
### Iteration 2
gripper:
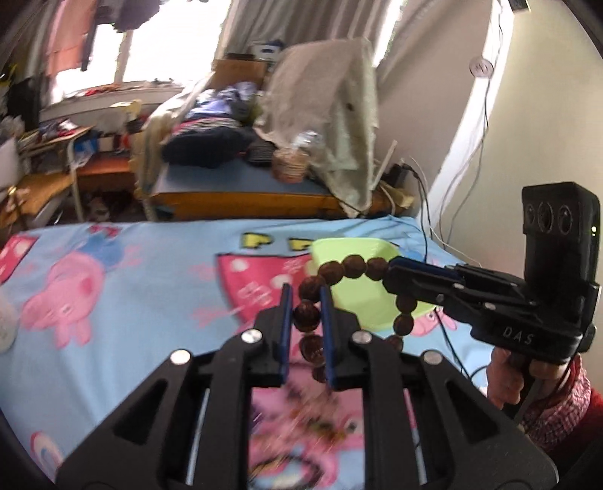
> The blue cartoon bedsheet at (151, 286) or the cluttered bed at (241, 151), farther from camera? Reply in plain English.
The more distant is the cluttered bed.
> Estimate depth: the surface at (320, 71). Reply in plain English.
50.6 centimeters from the camera.

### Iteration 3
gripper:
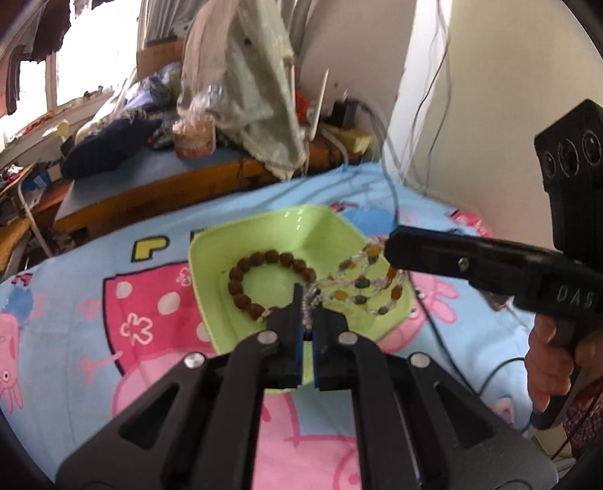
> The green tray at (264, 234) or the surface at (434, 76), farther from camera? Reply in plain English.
Farther: the surface at (434, 76)
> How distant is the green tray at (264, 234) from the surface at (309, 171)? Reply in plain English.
About 24.7 centimeters, straight-line.
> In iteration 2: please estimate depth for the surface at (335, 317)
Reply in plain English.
That's 9.2 centimeters.
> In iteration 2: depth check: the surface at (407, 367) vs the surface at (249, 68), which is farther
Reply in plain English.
The farther one is the surface at (249, 68).
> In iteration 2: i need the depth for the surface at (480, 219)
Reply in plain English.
Maybe 56.2 centimeters.
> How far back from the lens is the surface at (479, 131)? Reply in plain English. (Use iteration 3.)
Estimated at 37.5 centimeters.
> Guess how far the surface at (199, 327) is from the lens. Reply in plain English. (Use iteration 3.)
Estimated at 19.5 centimeters.
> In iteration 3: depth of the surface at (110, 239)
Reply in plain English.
That's 25.9 centimeters.
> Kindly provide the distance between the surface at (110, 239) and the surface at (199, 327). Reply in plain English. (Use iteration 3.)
21.8 centimeters or so.
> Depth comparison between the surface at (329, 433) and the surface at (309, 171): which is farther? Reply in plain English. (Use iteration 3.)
The surface at (309, 171) is the farther one.
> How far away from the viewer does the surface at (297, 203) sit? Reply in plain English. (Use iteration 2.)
51.5 centimeters.
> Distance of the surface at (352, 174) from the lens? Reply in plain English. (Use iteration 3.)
Looks like 47.6 centimeters.
